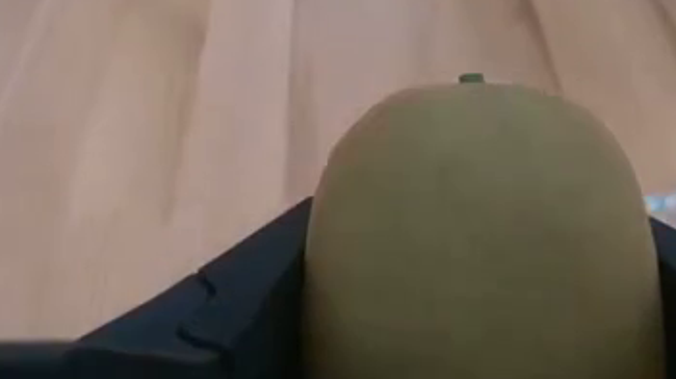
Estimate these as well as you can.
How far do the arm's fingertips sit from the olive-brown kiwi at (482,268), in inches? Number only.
1.4

